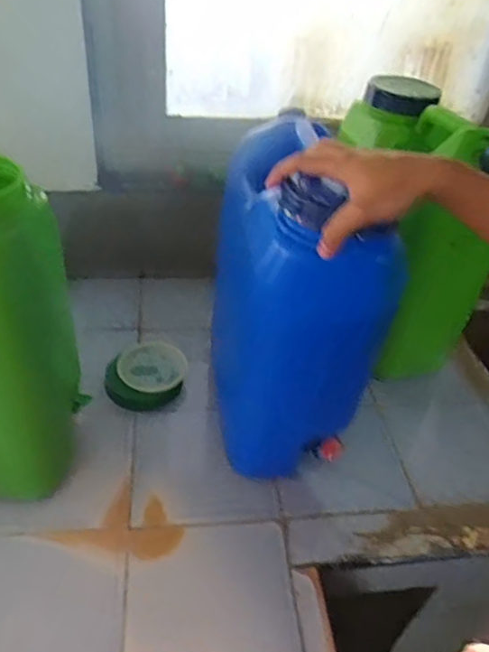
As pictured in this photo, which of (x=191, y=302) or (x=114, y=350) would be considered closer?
(x=114, y=350)

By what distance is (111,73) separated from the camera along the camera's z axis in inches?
36.17

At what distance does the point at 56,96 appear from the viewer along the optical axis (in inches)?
36.30

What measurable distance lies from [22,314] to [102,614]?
346 millimetres

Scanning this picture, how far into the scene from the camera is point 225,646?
609 mm

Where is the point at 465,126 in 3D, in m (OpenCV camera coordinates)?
(0.304, -0.273, 0.745)

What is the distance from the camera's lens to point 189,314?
1.051 m

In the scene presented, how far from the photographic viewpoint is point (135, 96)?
94.6 cm

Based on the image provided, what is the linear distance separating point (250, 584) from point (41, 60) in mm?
844

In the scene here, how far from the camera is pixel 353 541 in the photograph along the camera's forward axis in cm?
71.3

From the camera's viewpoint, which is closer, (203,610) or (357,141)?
(203,610)

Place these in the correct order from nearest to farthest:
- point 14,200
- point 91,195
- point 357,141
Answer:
point 14,200 < point 357,141 < point 91,195

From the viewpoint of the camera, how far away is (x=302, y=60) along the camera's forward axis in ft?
3.186

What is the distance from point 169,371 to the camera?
2.974ft

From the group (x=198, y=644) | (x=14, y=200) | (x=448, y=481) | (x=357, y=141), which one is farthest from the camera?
(x=357, y=141)

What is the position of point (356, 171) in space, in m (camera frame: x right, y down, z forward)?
(0.101, -0.139, 0.487)

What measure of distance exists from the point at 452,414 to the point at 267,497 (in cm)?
36.4

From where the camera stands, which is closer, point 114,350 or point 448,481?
point 448,481

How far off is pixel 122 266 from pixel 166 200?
0.166 metres

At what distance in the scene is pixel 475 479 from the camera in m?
0.806

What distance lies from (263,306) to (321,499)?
318 mm

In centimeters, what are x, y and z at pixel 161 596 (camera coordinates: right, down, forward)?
(-9.9, 31.9, 64.1)

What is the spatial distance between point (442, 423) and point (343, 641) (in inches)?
17.14
